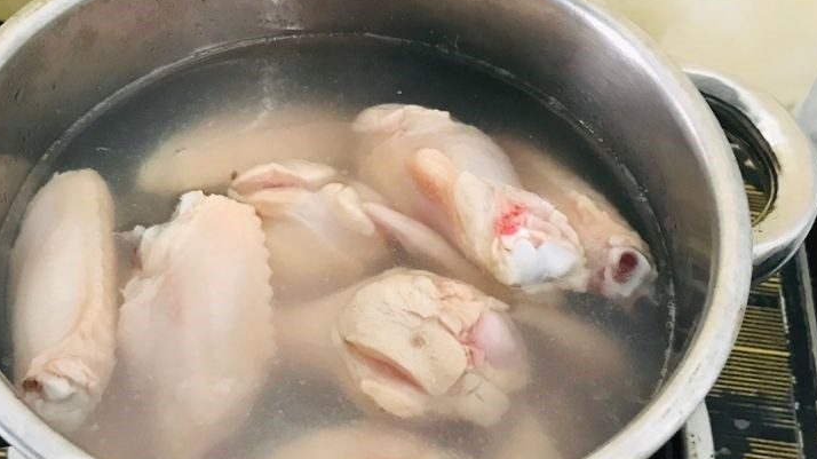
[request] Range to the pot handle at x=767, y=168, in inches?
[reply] around 17.0in
